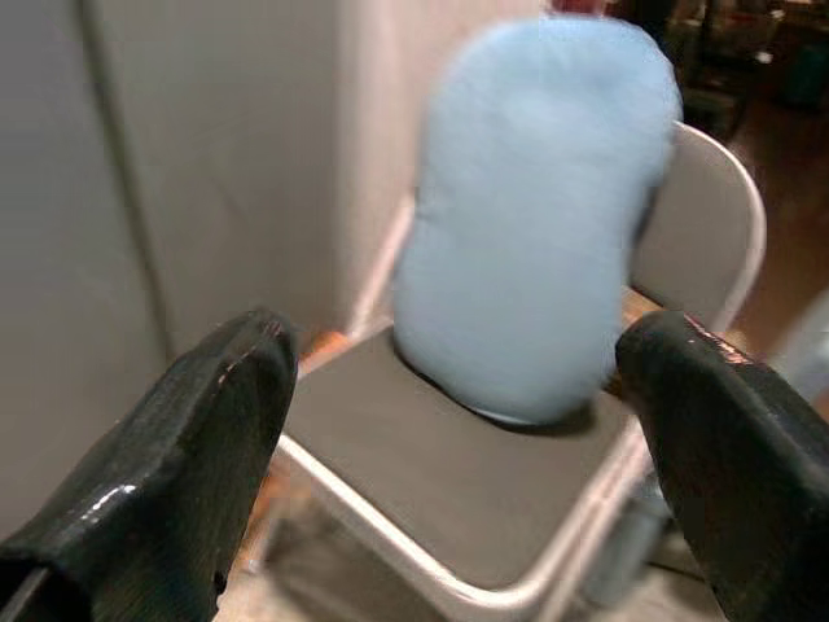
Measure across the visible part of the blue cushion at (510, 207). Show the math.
Actual size ≈ 23.0 cm
Edge pixels: (420, 183), (633, 241)
Size in pixels = sqrt((633 - 420)^2 + (241 - 183)^2) = 221 px
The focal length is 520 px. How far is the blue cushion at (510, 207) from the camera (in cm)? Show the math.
Distance from the camera = focal length * actual size / size in pixels = 520 * 23.0 / 221 = 54.1 cm
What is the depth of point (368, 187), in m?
0.839
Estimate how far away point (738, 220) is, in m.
0.498
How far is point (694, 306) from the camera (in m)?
0.511
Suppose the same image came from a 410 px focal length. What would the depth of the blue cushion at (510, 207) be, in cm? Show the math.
Distance from the camera = focal length * actual size / size in pixels = 410 * 23.0 / 221 = 42.7 cm
